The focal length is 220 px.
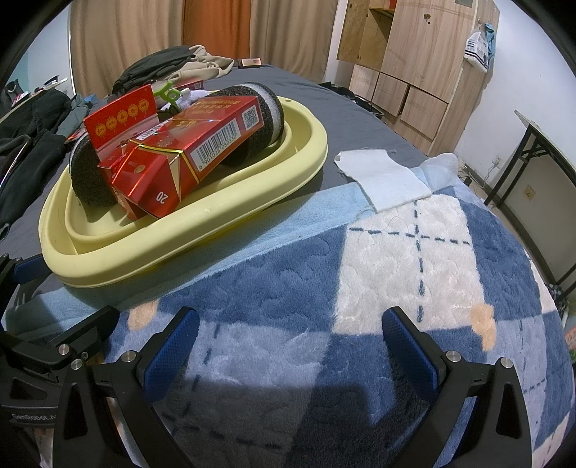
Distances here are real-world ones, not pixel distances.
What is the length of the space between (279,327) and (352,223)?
7.5cm

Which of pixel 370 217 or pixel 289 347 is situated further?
pixel 370 217

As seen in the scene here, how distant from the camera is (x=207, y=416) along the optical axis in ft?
0.225

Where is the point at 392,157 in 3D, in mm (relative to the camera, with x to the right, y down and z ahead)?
(97, -87, 188)

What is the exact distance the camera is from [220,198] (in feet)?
0.405

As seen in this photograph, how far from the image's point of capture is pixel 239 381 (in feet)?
0.260

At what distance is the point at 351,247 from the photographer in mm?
122

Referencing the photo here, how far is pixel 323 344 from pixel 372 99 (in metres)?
2.162

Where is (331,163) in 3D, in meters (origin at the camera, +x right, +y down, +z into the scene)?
(0.034, -0.070, 0.174)

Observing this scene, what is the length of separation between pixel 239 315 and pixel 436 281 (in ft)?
0.353

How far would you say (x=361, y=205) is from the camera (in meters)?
0.143

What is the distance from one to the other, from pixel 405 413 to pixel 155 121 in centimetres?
24.9

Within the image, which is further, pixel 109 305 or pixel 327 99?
pixel 327 99

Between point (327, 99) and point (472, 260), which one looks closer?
point (472, 260)

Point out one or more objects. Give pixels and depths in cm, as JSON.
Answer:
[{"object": "blue checked blanket", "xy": [414, 274], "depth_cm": 11.2}]

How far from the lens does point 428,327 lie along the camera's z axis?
0.094m

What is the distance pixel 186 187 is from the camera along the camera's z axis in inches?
4.59

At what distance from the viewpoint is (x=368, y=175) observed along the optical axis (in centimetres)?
16.4
